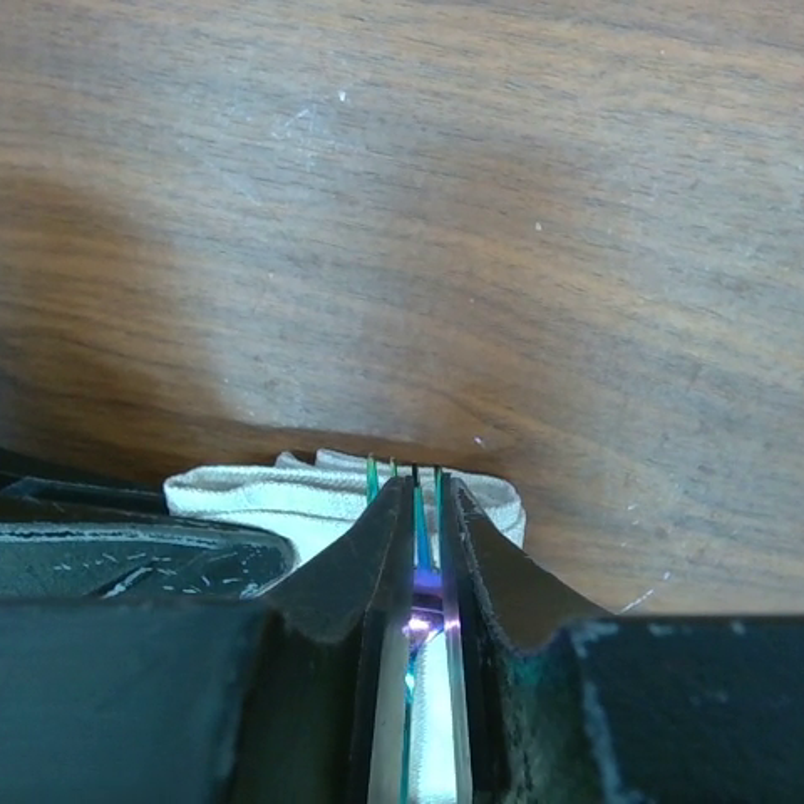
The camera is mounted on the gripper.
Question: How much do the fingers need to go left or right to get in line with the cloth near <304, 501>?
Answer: Left: 3.1 centimetres.

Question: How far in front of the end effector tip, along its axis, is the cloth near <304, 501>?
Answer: 1.0 centimetres.

